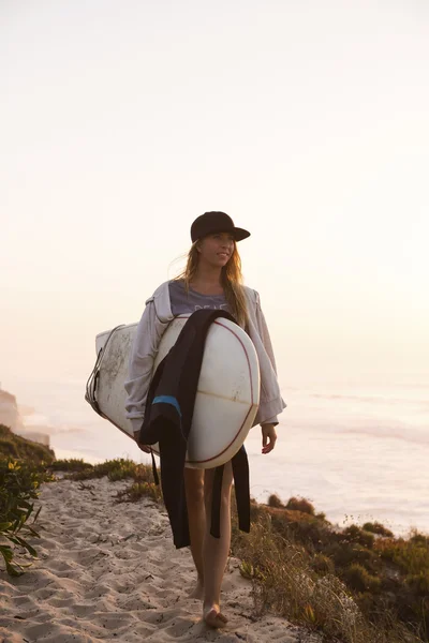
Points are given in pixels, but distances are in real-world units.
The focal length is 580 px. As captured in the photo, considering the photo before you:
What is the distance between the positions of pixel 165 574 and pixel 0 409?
58.6 m

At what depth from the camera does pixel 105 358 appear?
4.54 m

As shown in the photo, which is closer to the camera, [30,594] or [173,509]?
[173,509]

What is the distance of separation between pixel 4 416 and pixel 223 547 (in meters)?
61.0

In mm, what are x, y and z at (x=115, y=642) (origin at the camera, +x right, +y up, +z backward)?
(-586, -1899, -3410)

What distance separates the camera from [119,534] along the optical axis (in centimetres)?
625

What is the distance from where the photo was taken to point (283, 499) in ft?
52.6

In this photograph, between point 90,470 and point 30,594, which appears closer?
point 30,594

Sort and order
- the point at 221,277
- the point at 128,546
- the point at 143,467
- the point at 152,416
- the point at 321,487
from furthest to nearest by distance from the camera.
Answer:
the point at 321,487
the point at 143,467
the point at 128,546
the point at 221,277
the point at 152,416

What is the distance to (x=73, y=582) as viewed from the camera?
455 centimetres

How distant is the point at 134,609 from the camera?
406 centimetres

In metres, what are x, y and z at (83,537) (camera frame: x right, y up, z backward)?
(-1.40, -2.30, -6.15)

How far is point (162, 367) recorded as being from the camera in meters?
3.37

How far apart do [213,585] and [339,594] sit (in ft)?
4.99

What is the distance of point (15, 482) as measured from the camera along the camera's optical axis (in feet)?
18.6

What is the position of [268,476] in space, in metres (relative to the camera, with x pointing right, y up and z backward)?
(2.52, -7.21, -26.83)

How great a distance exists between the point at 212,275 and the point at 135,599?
8.04 feet

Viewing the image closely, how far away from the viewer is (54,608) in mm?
3922

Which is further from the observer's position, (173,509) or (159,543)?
(159,543)

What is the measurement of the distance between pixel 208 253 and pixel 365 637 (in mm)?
2547

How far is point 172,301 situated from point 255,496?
10.6 meters

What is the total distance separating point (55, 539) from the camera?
5.94 metres

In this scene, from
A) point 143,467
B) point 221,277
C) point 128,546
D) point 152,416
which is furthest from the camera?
point 143,467
